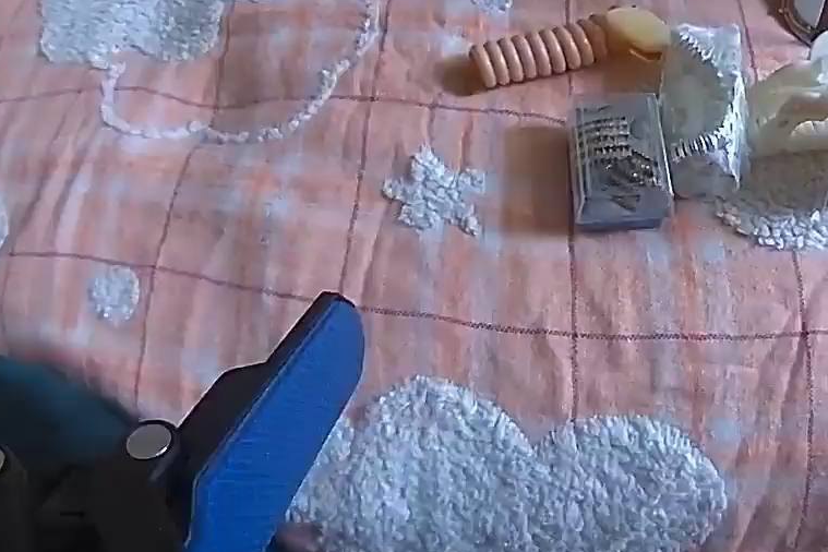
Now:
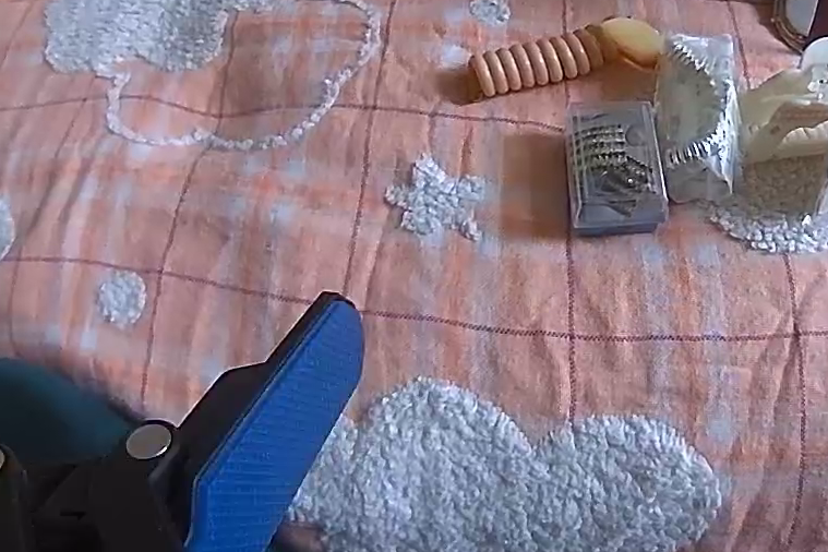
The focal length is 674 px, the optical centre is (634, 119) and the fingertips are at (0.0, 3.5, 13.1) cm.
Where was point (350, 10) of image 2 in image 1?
out of view
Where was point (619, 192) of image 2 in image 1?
[623, 186]
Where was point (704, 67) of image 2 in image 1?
[710, 58]
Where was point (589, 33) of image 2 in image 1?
[593, 23]
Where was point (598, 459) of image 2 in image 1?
[600, 461]
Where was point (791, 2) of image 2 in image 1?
out of view
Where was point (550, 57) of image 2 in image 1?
[553, 48]
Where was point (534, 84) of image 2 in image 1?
[536, 75]
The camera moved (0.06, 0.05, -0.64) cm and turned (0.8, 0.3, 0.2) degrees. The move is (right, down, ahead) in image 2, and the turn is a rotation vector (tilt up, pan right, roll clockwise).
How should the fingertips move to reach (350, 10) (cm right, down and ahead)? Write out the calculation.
Match in image 1: out of view, so can't triangulate
Depth ≈ 27.3 cm
Right of the camera ≈ -12.4 cm
Down from the camera ≈ -4.7 cm
Offset = (right, down, depth) − fingertips = (-12.4, -4.7, 27.3) − (0.0, 3.5, 13.1) = (-12.4, -8.2, 14.2) cm
Would closing now pinch that exact spot? no
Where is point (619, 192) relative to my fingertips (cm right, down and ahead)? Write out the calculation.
Match in image 1: (623, 186)
Lens distortion: small
Corrected for the turn = (623, 186) rotated by (-0.8, -0.3, -0.2) degrees = (620, 196)
Shift in y = 196 − 192 = 4 px, too small to triangulate
Depth ≈ 22.5 cm
Right of the camera = (x − centre x) × depth ÷ focal length = (619 − 634) × 22.5 ÷ 674 = -0.5 cm
Down from the camera = (y − centre y) × depth ÷ focal length = (192 − 119) × 22.5 ÷ 674 = 2.4 cm
Offset = (right, down, depth) − fingertips = (-0.5, 2.4, 22.5) − (0.0, 3.5, 13.1) = (-0.5, -1.1, 9.4) cm
Would closing now pinch that exact spot? no
